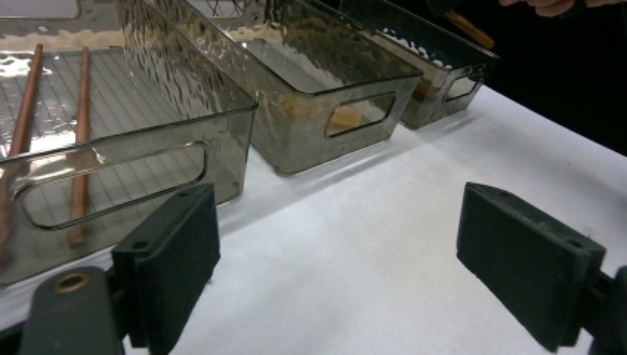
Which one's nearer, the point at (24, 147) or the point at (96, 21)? point at (24, 147)
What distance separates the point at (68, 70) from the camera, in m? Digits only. 0.300
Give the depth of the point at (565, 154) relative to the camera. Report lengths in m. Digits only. 0.426
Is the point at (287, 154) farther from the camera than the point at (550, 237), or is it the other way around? point at (287, 154)
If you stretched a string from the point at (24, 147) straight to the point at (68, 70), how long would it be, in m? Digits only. 0.123
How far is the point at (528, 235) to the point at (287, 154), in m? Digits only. 0.188
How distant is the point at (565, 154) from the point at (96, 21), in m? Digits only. 0.582
